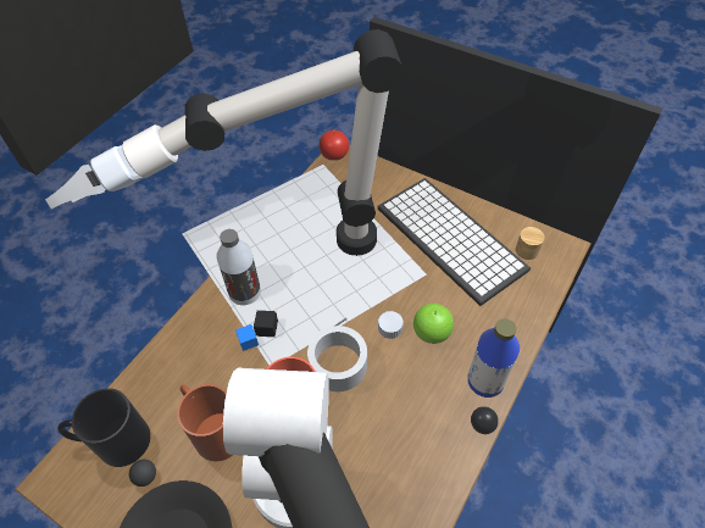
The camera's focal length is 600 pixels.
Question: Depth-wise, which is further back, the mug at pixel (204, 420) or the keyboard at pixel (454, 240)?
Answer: That's the keyboard.

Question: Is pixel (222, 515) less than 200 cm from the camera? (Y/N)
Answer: Y

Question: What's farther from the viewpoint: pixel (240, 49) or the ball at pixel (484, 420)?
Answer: It would be pixel (240, 49).

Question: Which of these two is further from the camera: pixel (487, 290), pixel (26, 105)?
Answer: Pixel (26, 105).

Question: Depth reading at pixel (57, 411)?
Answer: Around 163.5 cm.

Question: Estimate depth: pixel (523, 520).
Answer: Roughly 145.8 cm.

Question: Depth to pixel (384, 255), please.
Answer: Pixel (384, 255) sits about 117.4 cm away.

